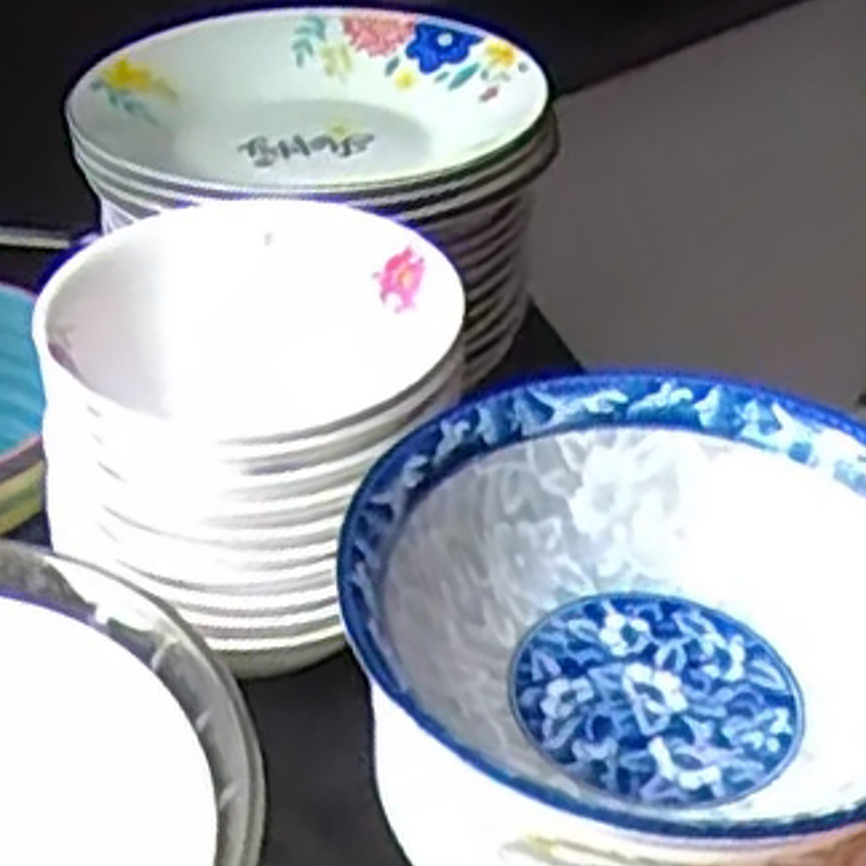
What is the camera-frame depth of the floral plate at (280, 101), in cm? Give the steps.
Edge pixels: (65, 101), (550, 101)
Physical span parallel to the image plane ~ 20.7 cm
Apparent span = 550 - 65 = 485 px
Focal length ~ 1510 px
Distance from the camera = focal length * physical span / apparent span = 1510 * 20.7 / 485 = 64.4 cm
